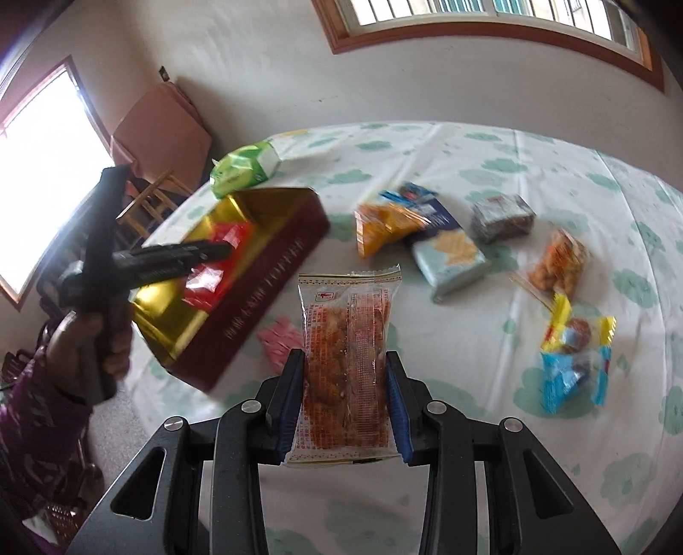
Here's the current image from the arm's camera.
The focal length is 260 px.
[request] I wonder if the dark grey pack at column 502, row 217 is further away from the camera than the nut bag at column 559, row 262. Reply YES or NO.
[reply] YES
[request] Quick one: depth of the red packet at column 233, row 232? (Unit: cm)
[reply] It's 26.9 cm away.
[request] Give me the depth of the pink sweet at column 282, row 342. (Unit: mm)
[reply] The camera is 190 mm from the pink sweet at column 282, row 342.
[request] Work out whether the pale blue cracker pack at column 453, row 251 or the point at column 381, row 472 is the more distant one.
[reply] Farther: the pale blue cracker pack at column 453, row 251
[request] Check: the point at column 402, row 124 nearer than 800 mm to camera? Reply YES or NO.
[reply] YES
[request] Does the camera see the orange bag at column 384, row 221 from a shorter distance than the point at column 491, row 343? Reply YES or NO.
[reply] NO
